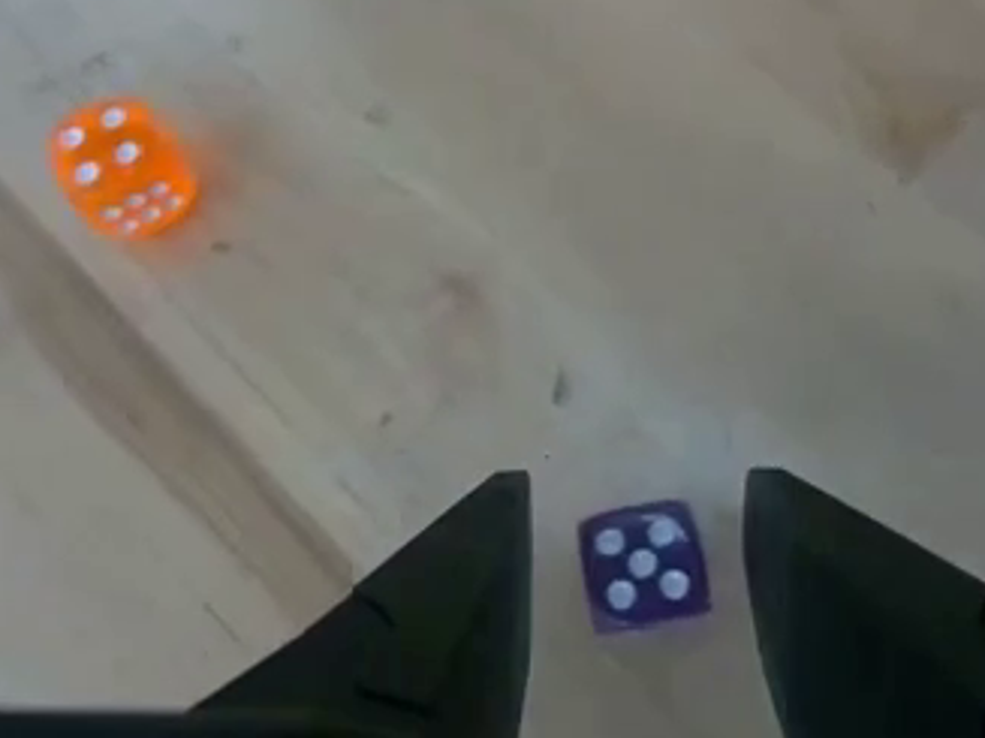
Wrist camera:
### To make the orange die located at <118, 164> bump the tiny purple die located at <643, 555> by a sideways shove, should the shove go rightward or leftward, as the camera sees it?
[a] leftward [b] rightward
b

### To find the orange die located at <118, 164> in the image after spotting the tiny purple die located at <643, 555>, should I look right or left?
[a] left [b] right
a

